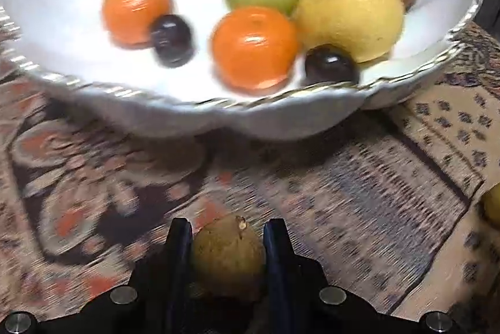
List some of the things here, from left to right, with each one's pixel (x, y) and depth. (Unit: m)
dark purple grape: [170, 35]; 0.190 m
small yellow-green fruit: [228, 258]; 0.103 m
dark purple grape: [323, 63]; 0.161 m

